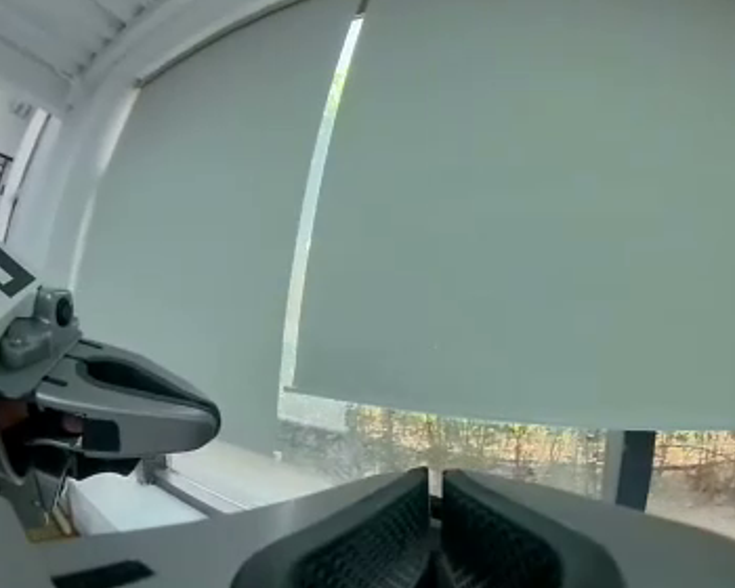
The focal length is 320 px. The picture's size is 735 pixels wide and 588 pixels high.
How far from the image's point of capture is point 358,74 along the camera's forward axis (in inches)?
38.14

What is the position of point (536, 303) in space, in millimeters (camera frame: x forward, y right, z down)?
(616, 357, 18)

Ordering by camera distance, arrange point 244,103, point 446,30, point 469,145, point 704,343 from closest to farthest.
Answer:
point 704,343
point 469,145
point 446,30
point 244,103

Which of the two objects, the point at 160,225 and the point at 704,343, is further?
the point at 160,225

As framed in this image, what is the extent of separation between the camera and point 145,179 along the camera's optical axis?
4.799ft

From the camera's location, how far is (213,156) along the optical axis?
1.21 m

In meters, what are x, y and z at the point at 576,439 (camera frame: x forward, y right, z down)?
(0.661, 0.525, 0.381)

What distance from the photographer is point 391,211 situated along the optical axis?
2.644 ft

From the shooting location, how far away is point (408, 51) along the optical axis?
90.6 cm

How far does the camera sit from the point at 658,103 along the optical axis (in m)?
0.56

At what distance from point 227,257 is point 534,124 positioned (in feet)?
3.25

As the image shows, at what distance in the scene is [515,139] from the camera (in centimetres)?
70.3

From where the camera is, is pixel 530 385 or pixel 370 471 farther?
pixel 370 471

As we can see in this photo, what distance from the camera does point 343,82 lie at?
3.241 ft

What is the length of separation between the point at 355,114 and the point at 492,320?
0.74 m

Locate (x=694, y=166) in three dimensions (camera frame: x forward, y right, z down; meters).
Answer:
(0.500, 0.771, -0.330)

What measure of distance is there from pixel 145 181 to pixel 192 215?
573 mm

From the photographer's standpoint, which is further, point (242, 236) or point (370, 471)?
point (242, 236)

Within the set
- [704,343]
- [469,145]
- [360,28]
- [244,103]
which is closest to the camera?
[704,343]

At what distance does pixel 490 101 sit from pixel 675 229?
576 millimetres

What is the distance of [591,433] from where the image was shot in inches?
25.21

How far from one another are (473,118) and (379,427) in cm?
90.8

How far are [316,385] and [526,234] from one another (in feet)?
2.07
